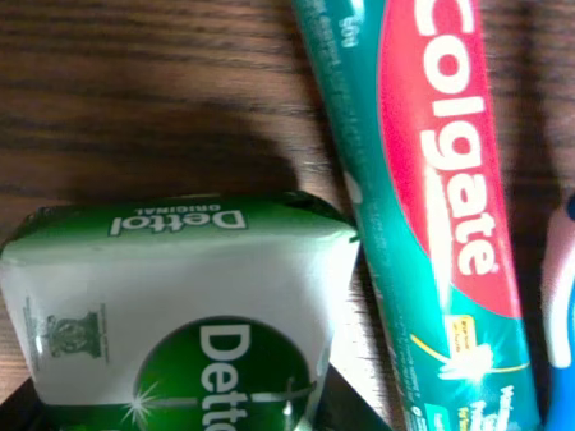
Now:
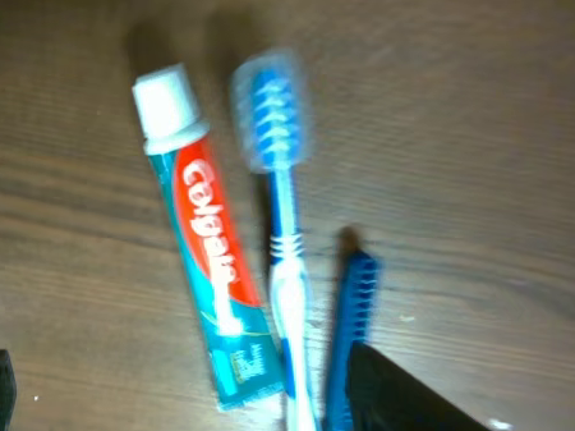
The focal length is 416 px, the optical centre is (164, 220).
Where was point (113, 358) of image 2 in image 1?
hidden
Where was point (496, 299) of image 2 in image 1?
out of view
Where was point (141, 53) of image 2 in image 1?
out of view
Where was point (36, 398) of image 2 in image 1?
out of view
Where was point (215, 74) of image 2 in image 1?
out of view
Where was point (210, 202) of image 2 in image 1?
[461, 91]
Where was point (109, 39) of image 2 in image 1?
out of view
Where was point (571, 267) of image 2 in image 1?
out of view
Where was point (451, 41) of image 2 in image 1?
out of view
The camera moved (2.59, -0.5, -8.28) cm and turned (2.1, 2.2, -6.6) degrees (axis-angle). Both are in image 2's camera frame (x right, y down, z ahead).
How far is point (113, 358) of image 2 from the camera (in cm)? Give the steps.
Same point in image 1: hidden, so can't triangulate
Depth ≈ 18.8 cm
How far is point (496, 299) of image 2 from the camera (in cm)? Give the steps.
Same point in image 1: out of view, so can't triangulate
Depth ≈ 17.3 cm
